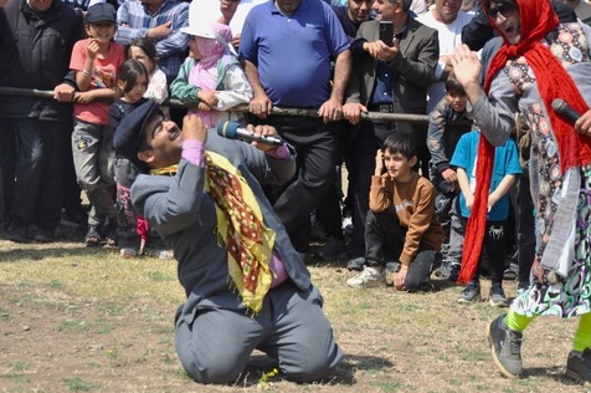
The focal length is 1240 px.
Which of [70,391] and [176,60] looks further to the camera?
[176,60]

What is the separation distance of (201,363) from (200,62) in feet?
12.5

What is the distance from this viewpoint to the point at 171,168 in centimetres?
656

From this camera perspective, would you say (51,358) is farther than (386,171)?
No

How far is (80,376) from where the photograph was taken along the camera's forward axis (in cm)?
653

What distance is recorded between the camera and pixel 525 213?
28.8 feet

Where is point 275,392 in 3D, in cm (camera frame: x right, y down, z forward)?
(-10, 101, 645)

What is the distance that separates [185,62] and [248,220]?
350cm

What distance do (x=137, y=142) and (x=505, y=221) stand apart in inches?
138

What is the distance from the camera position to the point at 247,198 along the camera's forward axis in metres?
6.58

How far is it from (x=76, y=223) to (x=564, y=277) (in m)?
5.24

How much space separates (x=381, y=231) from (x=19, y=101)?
3.21 m

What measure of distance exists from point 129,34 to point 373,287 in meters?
2.87

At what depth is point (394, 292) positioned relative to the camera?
906cm

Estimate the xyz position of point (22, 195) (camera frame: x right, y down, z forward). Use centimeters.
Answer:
(-222, -1, 1022)

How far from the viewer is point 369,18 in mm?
9952

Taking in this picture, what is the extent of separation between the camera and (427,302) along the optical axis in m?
8.79

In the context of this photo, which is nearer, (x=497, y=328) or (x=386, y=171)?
(x=497, y=328)

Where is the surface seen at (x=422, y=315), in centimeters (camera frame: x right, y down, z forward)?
(86, 80, 842)

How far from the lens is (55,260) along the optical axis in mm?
9587

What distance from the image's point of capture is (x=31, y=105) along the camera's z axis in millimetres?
10169
